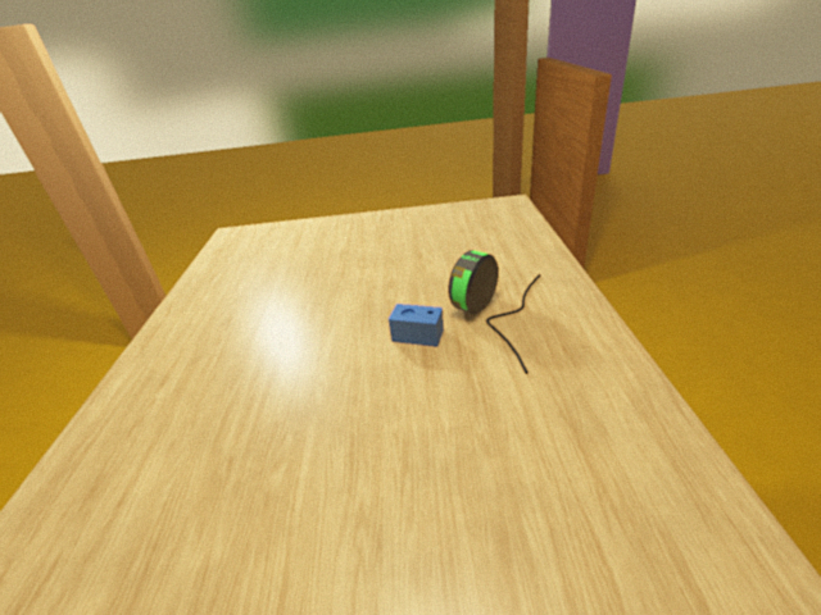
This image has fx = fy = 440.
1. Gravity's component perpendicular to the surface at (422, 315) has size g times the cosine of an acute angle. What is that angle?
About 1°.
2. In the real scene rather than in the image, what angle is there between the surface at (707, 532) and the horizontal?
About 0°.
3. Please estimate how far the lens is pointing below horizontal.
About 34°.
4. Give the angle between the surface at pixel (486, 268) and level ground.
About 89°.
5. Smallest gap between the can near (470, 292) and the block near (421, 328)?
About 2.4 cm.
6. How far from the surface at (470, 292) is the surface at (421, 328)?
About 7.9 cm.
